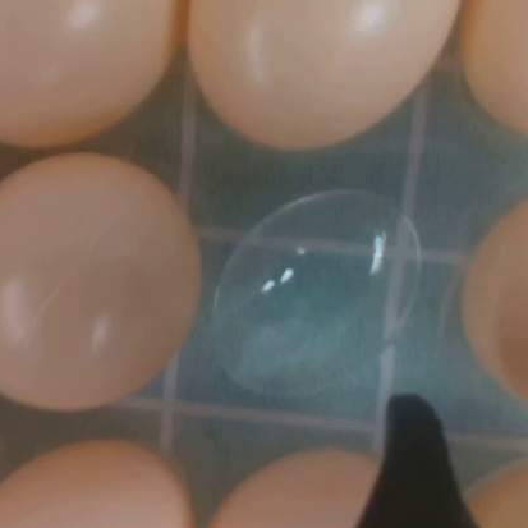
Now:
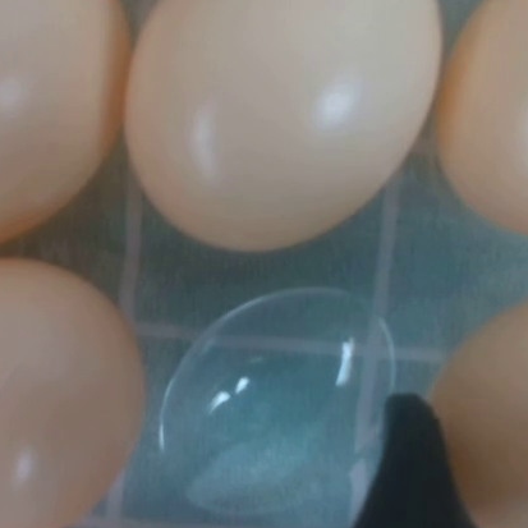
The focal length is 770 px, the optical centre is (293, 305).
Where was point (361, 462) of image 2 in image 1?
[390, 347]
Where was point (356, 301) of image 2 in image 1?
[386, 206]
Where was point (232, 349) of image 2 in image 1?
[274, 250]
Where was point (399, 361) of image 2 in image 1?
[424, 262]
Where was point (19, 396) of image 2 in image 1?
[98, 270]
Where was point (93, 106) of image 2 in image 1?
[160, 18]
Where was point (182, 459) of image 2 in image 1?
[229, 348]
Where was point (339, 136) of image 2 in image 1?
[373, 42]
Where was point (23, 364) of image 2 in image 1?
[101, 243]
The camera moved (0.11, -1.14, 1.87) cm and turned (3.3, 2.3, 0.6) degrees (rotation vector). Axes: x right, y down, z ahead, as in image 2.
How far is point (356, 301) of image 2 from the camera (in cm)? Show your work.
In image 1: (386, 206)
Lens distortion: small
Without the rotation = (386, 206) rotated by (-3.3, -2.3, -0.6) degrees = (354, 250)
Shift in y = 250 - 301 = -51 px
Pixels from centre = 250 - 305 = -55 px
Depth = (focal length * move down - pixels from centre * move ahead) / shift = (770 * (-1.14) - (-55) * 1.87) / (-51) = (-877.8 - (-102.85)) / (-51) = -774.95 / (-51) = 15.2 cm
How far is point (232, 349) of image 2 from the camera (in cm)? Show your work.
In image 1: (274, 250)
Lens distortion: small
Without the rotation = (274, 250) rotated by (-3.3, -2.3, -0.6) degrees = (243, 295)
Shift in y = 295 - 349 = -54 px
Pixels from centre = 295 - 305 = -10 px
Depth = (focal length * move down - pixels from centre * move ahead) / shift = (770 * (-1.14) - (-10) * 1.87) / (-54) = (-877.8 - (-18.7)) / (-54) = -859.1 / (-54) = 15.9 cm
